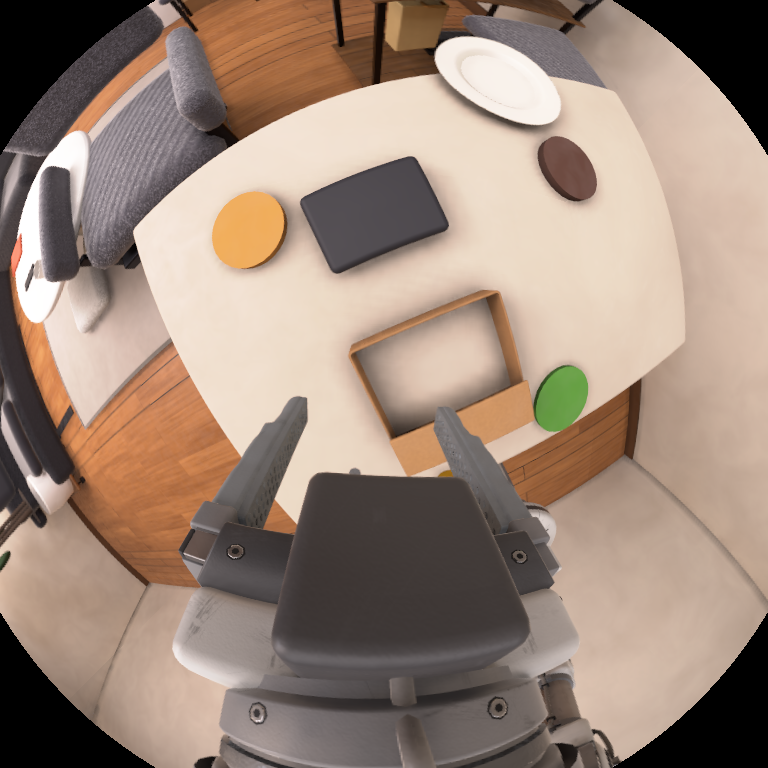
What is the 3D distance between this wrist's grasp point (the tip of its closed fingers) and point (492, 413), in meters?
0.188

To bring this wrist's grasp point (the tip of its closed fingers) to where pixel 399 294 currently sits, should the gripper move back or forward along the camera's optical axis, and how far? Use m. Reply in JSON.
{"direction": "forward", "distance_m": 0.131}

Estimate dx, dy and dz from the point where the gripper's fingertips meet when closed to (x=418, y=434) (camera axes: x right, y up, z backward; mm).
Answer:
(47, -39, -133)

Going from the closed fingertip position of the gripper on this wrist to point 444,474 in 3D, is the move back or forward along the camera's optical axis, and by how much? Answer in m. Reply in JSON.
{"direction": "forward", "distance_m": 0.212}

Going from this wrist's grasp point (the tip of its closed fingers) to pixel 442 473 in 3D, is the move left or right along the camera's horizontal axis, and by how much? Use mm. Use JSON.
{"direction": "right", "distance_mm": 96}

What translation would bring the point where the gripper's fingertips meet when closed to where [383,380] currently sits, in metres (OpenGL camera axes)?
(0.007, 0.023, -0.165)

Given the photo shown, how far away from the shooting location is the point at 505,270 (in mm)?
292

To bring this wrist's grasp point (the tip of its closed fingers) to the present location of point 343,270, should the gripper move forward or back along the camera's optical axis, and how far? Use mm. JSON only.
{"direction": "forward", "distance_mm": 98}

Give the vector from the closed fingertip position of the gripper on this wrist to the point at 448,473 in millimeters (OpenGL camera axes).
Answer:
(104, -115, -211)

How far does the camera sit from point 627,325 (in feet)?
1.055

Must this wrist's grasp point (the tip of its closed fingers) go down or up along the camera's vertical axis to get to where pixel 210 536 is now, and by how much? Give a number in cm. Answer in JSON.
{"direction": "down", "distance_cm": 2.3}

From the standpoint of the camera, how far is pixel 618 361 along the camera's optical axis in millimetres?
343

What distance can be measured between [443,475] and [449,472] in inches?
0.40

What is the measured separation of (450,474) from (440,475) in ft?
0.052

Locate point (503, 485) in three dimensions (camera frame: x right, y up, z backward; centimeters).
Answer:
(4.7, -4.0, -9.4)

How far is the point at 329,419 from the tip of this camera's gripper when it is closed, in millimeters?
193

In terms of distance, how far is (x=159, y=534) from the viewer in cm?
159.4

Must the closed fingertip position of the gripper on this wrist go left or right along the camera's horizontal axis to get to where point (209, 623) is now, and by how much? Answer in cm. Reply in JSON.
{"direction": "left", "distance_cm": 2.4}

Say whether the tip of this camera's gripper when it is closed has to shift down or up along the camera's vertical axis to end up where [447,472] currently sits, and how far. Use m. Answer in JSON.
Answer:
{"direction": "down", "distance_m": 0.114}
